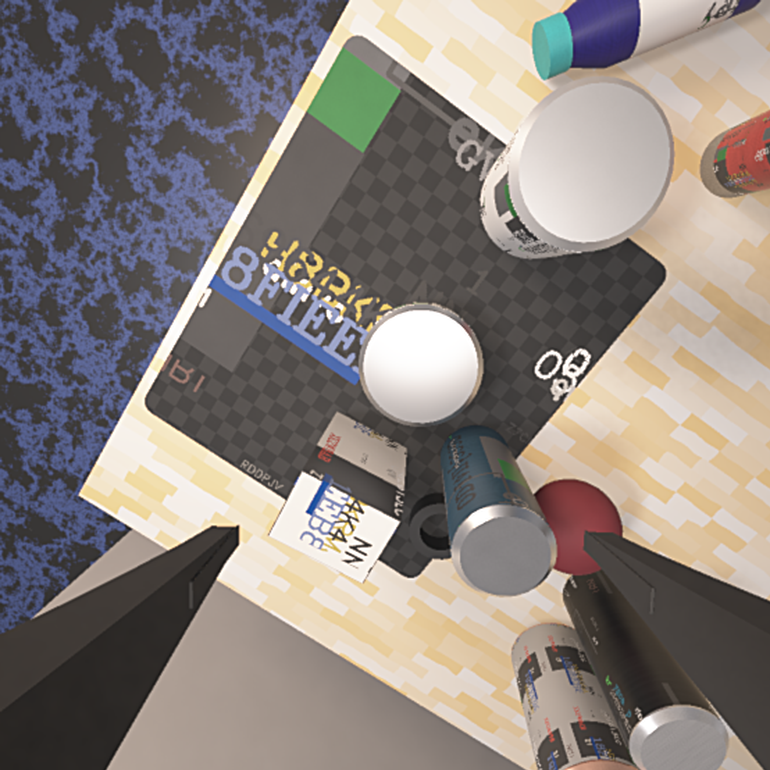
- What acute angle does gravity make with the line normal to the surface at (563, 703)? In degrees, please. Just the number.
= 90
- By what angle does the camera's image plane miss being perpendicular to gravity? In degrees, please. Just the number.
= 14
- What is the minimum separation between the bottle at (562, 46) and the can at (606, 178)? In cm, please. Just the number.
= 3
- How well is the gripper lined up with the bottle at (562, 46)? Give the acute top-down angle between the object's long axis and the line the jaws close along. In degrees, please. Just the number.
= 21
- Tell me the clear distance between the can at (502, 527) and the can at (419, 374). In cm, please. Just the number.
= 2
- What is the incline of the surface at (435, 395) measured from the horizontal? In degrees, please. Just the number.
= 0
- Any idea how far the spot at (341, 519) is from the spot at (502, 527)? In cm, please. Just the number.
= 9
